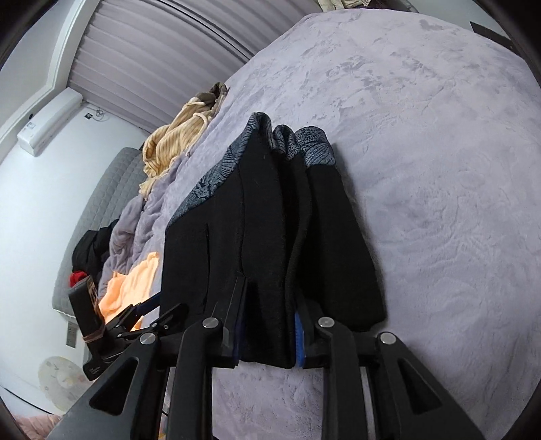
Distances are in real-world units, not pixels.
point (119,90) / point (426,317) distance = 2.64 m
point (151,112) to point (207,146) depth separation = 1.21 m
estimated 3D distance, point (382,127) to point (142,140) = 2.64 m
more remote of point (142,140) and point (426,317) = Point (142,140)
